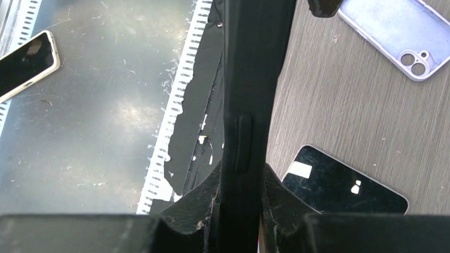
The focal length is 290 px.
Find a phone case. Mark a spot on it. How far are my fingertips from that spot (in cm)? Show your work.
Where the fingertips would meet: pixel (243, 167), depth: about 14.9 cm
Phone case: pixel (413, 36), depth: about 36.6 cm
Forward = object depth - fingertip depth = 36.6 - 14.9 = 21.7 cm
Right of the fingertips: about 21.1 cm
Down from the fingertips: about -14.2 cm
Straight-line distance = sqrt(forward^2 + right^2 + down^2) = sqrt(21.7^2 + 21.1^2 + (-14.2)^2) = 33.4 cm
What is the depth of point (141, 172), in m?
0.46
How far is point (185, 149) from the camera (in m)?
0.44
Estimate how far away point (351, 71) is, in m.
0.39
